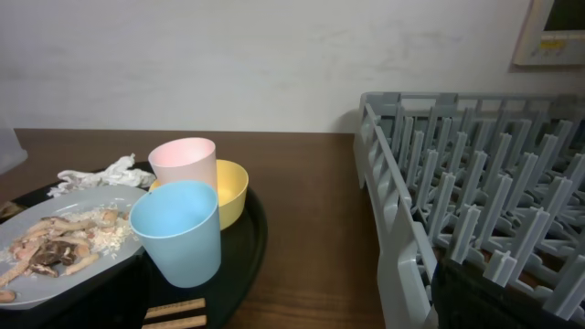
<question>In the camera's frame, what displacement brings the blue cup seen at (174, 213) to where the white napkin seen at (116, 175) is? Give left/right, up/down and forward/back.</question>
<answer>Left 137 millimeters; up 34 millimeters; forward 131 millimeters.</answer>
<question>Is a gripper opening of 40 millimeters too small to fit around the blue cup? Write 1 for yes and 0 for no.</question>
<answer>1</answer>
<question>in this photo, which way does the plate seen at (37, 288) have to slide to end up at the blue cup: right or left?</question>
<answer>Right.</answer>
